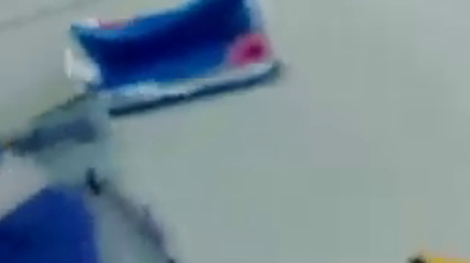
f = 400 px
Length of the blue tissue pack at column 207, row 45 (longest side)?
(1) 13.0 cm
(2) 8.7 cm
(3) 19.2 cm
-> 1
